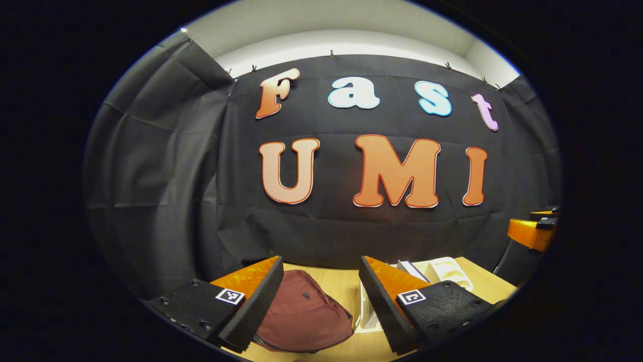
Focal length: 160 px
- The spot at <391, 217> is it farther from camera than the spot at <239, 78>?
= no
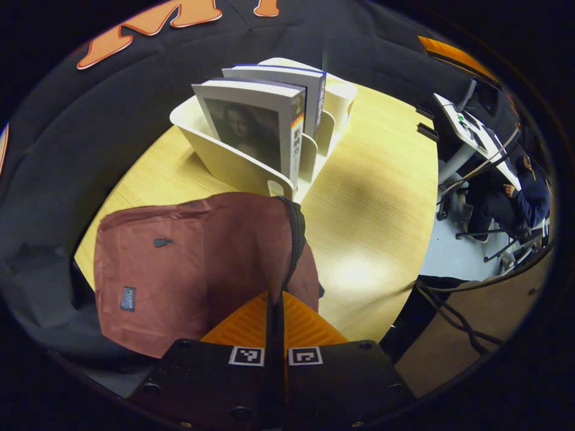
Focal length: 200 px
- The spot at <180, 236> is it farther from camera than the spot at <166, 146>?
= no
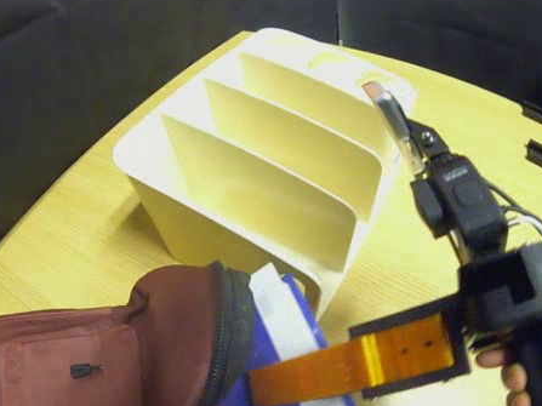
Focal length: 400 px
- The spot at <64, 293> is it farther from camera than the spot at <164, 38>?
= no
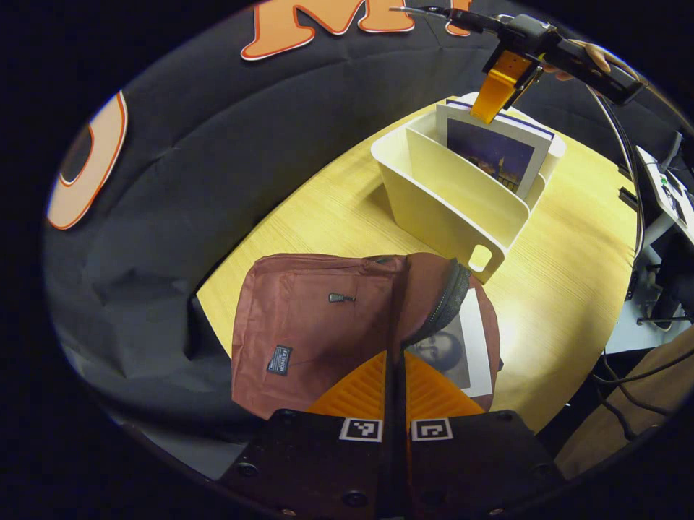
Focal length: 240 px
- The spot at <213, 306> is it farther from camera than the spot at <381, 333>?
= yes
